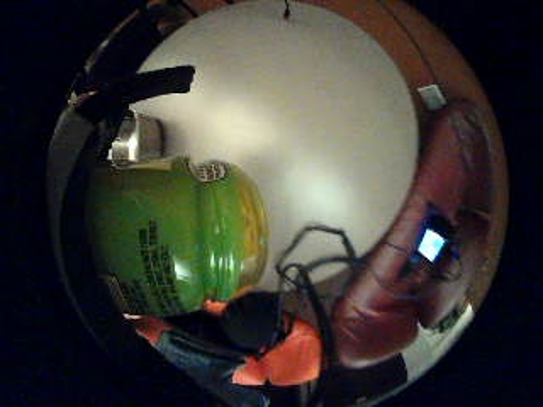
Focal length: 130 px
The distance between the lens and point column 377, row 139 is 19 cm.
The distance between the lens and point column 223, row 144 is 21 cm.
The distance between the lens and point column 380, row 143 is 19 cm.
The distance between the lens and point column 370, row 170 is 21 cm.
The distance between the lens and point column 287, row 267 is 27 cm.
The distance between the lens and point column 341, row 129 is 19 cm.
